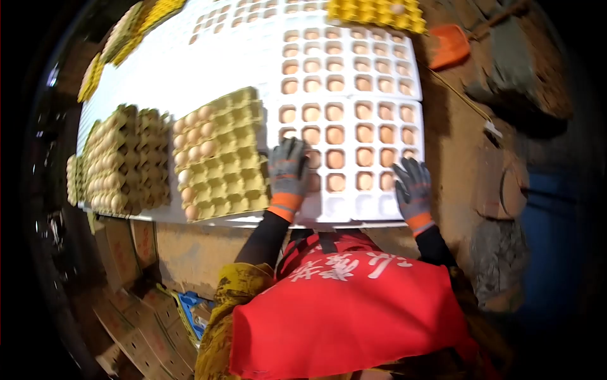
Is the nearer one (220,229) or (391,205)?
(391,205)

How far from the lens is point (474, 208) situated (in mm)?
1320

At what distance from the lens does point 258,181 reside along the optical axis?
1.431 ft

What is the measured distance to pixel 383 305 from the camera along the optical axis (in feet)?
0.60

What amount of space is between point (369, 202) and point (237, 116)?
0.39 metres

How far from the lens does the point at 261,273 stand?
1.026 ft

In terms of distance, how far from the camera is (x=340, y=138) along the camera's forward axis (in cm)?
46.1

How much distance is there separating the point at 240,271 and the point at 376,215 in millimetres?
333

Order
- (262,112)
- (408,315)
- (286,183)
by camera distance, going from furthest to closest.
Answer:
(262,112), (286,183), (408,315)

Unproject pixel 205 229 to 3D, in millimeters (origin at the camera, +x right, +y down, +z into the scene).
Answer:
(-1027, 298, 1464)

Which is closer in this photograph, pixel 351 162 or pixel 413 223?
pixel 413 223

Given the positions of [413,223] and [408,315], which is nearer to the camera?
[408,315]

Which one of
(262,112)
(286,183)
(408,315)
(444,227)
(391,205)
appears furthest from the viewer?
(444,227)

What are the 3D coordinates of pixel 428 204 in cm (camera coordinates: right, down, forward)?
(23.3, 2.0, 38.6)

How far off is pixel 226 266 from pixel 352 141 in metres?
0.37

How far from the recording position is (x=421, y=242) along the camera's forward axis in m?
0.40

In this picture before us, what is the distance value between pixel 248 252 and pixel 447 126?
1.60 meters

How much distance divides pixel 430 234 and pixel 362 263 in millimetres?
220

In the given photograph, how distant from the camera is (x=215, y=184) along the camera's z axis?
0.44 meters

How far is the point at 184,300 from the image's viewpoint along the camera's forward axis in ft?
5.14

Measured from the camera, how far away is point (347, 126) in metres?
0.43

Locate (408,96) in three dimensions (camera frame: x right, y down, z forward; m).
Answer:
(0.215, -0.247, 0.413)

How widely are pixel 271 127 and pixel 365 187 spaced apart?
272 mm
